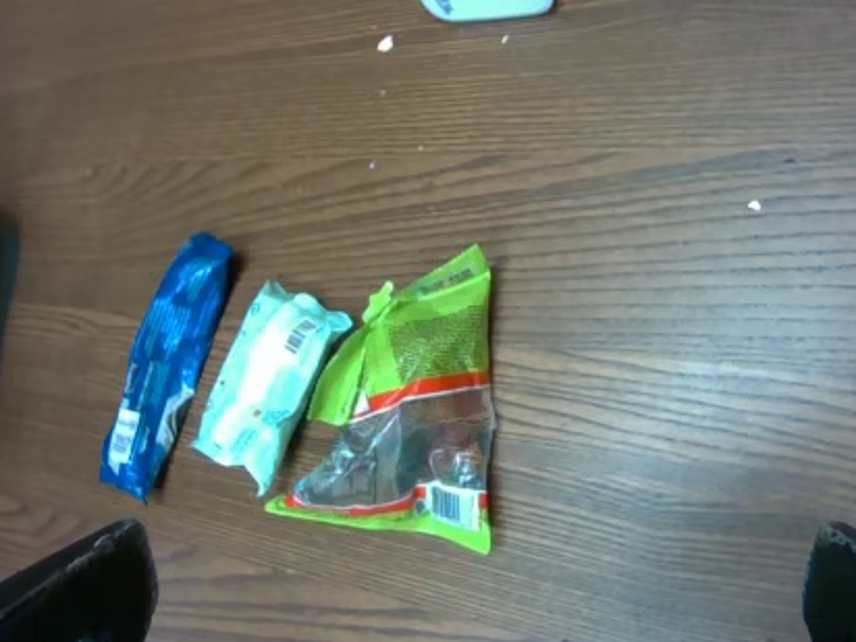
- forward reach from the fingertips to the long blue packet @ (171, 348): 0.352 metres
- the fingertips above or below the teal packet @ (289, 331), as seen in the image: Below
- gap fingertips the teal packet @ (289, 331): 0.361 metres
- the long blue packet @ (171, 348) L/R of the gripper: Left
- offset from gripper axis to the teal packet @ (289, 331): Left: 0.122 metres, then down: 0.122 metres
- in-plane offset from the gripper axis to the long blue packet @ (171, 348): Left: 0.220 metres, then down: 0.152 metres
